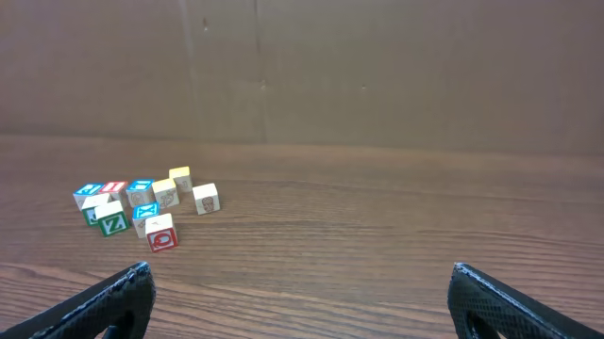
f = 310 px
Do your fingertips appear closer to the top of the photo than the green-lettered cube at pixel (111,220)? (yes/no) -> no
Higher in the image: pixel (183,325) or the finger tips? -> the finger tips
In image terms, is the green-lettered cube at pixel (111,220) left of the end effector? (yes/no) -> yes
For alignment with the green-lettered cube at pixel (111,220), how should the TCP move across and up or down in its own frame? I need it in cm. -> 24.0cm left and 15.0cm down
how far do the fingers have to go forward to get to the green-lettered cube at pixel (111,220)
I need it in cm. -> 25.1cm
